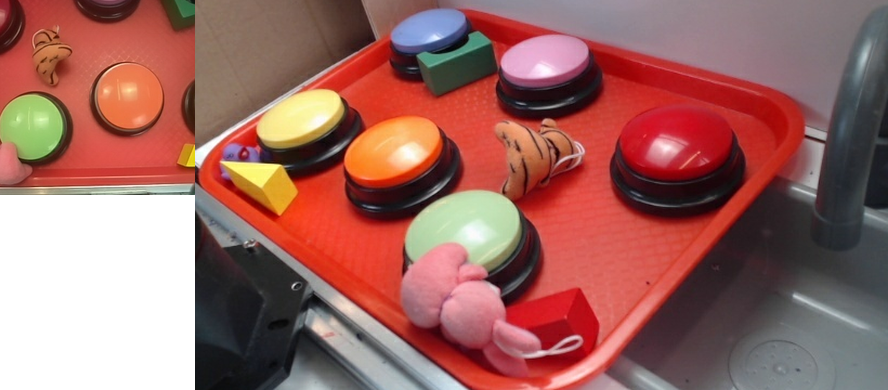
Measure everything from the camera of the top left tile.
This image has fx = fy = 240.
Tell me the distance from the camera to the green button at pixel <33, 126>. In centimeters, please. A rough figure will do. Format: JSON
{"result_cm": 26}
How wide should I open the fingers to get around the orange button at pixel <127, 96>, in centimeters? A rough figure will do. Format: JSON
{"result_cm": 8}
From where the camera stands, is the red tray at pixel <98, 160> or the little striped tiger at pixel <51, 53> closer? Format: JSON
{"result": "little striped tiger"}
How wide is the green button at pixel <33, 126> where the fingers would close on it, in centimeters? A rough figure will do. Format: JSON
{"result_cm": 7}
